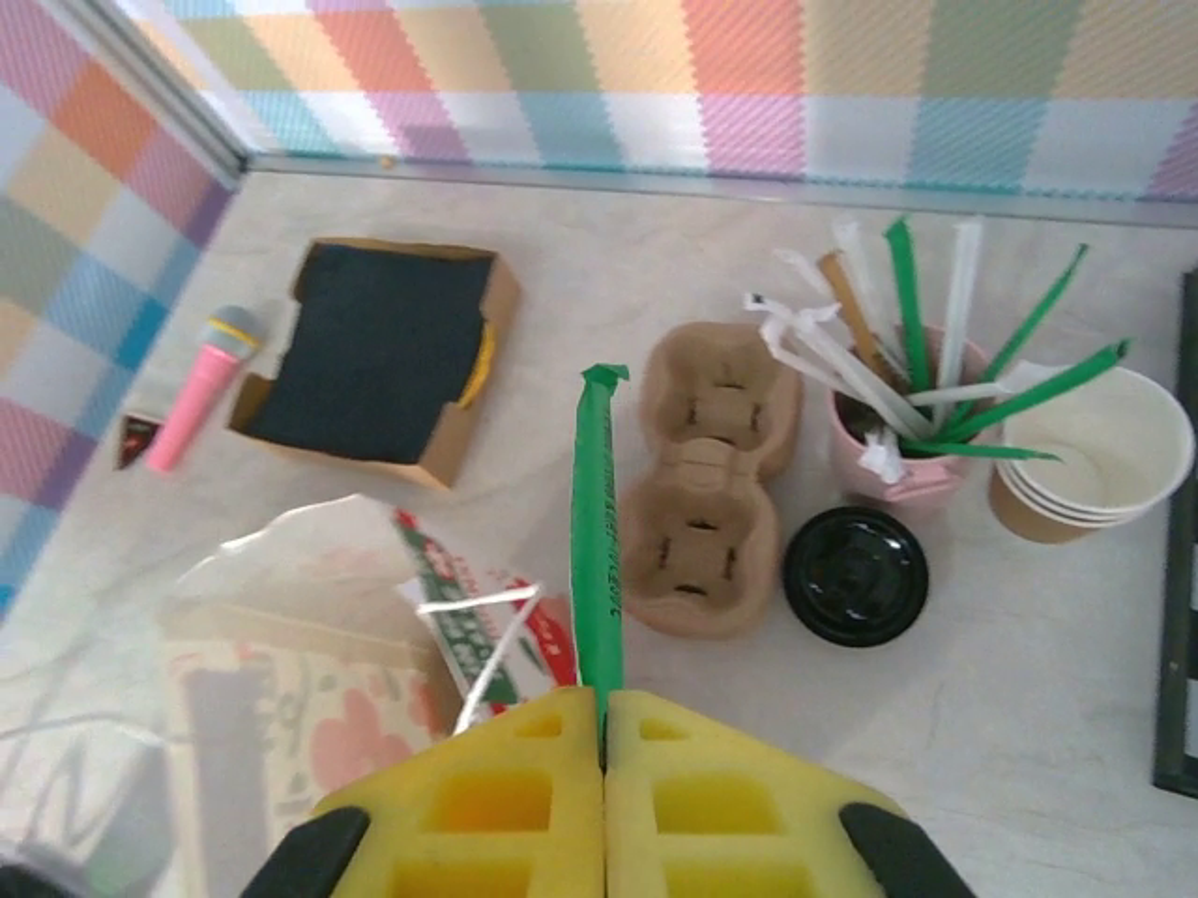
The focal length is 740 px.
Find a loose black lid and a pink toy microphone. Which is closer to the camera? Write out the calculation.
Loose black lid: pixel (856, 575), depth ≈ 48.7 cm
Pink toy microphone: pixel (203, 384), depth ≈ 71.7 cm
Depths: 48.7 < 71.7
Closer to the camera: loose black lid
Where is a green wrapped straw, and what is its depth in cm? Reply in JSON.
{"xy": [598, 526], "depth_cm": 11.2}
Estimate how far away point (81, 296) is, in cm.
78.8
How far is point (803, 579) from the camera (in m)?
0.489
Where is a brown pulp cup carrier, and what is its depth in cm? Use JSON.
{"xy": [708, 476], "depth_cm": 48.3}
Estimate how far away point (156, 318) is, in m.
0.875
